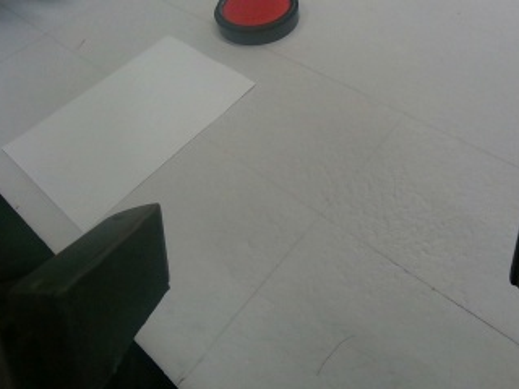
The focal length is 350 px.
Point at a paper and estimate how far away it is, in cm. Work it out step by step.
Location: (102, 143)
Opposite edges: (44, 190), (201, 53)
Span in pixels = sqrt((201 - 44)**2 + (190 - 53)**2) = 208 px
True span ~ 14.7 cm
Depth = focal length * true span / span in pixels = 350 * 14.7 / 208 = 24.7 cm
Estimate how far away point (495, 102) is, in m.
0.230
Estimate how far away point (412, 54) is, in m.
0.259
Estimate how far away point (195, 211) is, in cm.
20.4
